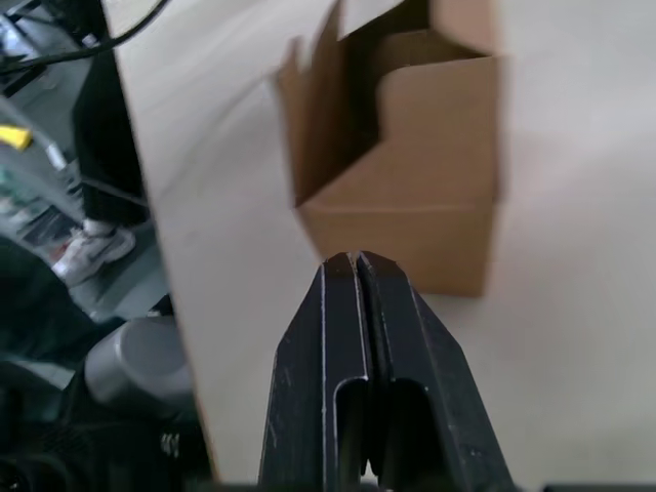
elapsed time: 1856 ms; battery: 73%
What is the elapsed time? 1856 ms
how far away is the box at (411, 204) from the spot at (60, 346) Around 99.7 cm.
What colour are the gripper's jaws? The gripper's jaws are black.
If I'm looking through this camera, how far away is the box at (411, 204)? Around 11.4 cm.
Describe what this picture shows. A gripper with its jaws together points towards an open cardboard box on a pale tabletop, with a person's leg and shoe visible beyond the table's edge.
